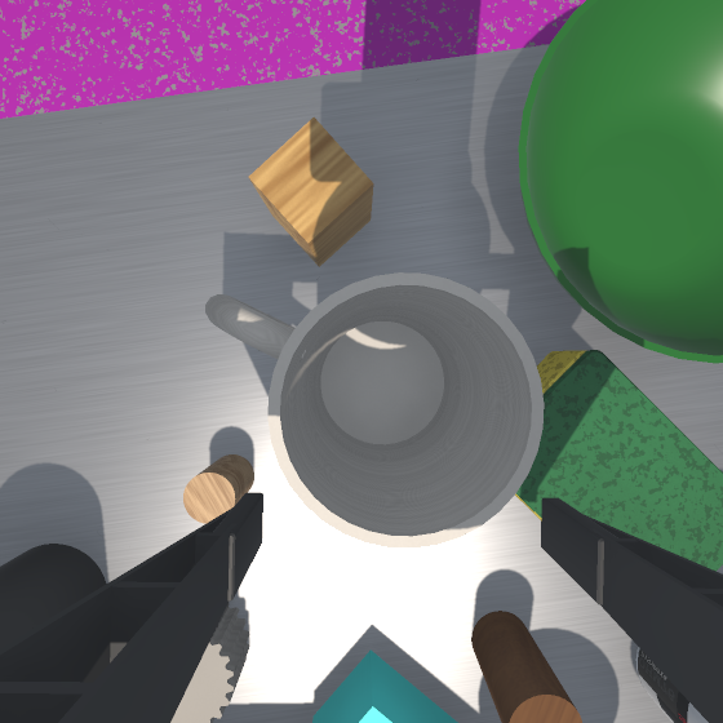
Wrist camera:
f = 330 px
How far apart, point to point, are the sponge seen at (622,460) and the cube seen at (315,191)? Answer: 167 mm.
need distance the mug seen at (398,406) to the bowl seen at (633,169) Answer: 165 mm.
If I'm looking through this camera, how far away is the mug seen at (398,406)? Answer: 163 mm.
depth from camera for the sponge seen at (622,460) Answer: 136 mm.
